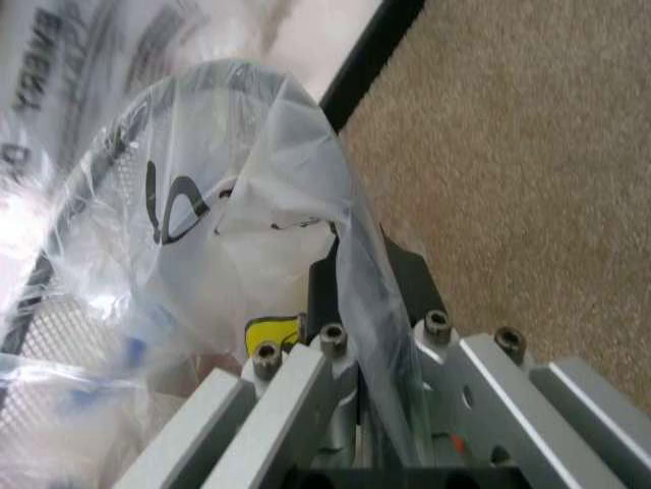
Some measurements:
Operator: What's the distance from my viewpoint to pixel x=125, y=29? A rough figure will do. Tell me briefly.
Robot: Pixel x=125, y=29 is at a depth of 11 inches.
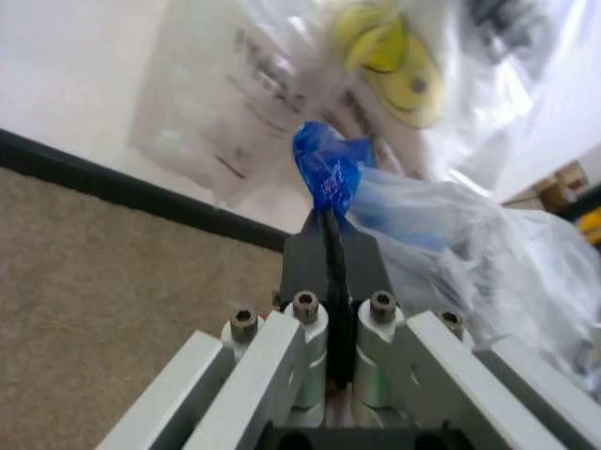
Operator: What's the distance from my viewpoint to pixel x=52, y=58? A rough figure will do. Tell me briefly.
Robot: Pixel x=52, y=58 is at a depth of 11 inches.
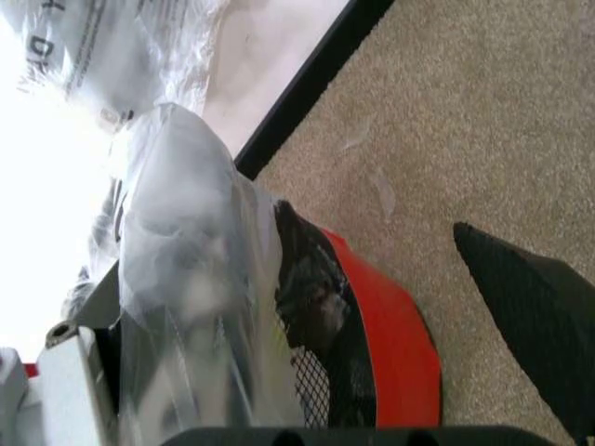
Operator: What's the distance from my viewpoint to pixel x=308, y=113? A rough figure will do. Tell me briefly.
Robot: Pixel x=308, y=113 is at a depth of 19 inches.
